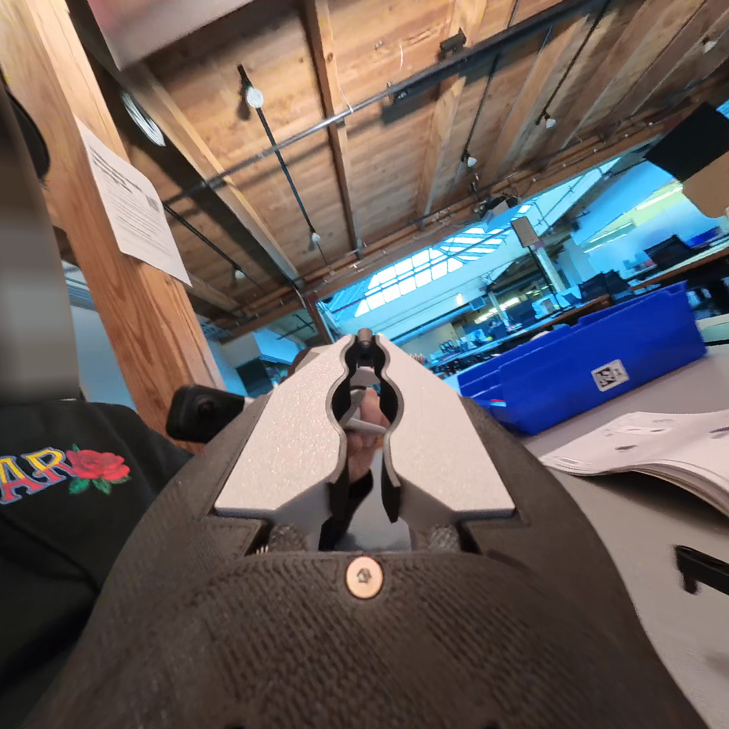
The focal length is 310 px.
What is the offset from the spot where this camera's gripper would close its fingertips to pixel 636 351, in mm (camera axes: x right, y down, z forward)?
(362, -3, 255)

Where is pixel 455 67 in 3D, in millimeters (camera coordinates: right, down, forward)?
(758, -2472, 2549)

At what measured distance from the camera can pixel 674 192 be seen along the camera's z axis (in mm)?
4750

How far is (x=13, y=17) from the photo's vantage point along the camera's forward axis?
0.91 m

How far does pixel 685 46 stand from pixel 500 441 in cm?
710.1

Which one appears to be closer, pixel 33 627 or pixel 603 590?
pixel 603 590

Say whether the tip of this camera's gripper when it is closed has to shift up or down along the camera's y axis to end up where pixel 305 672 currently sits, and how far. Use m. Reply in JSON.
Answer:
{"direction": "down", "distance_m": 0.055}

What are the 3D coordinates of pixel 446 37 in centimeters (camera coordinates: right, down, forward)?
(73.1, -290.7, 271.8)

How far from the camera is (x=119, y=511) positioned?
280 mm

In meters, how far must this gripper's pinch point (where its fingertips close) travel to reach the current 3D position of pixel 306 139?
3.74

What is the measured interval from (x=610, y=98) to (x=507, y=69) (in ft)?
8.75

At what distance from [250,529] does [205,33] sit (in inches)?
123.35

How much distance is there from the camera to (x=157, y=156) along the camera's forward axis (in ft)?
8.56

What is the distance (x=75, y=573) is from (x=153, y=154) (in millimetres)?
3412

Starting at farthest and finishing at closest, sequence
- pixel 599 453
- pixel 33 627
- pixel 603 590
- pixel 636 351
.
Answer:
pixel 636 351, pixel 599 453, pixel 33 627, pixel 603 590

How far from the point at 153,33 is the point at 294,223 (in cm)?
315.2

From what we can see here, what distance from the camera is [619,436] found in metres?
0.30

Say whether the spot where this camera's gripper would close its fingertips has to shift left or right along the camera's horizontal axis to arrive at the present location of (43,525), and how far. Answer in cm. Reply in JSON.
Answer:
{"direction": "left", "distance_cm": 24.5}

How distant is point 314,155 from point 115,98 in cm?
174.7

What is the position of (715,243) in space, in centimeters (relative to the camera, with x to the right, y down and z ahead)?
(359.8, -124.1, 313.9)

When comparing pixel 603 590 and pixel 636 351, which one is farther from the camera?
pixel 636 351

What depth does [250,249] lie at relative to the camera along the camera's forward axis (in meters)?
4.32

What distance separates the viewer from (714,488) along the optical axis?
0.16 m

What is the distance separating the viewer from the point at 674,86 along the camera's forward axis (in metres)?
4.89

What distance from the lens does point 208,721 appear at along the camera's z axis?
0.121 feet

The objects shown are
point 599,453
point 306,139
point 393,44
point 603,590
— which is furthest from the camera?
point 306,139

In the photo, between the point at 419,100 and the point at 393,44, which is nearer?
the point at 393,44
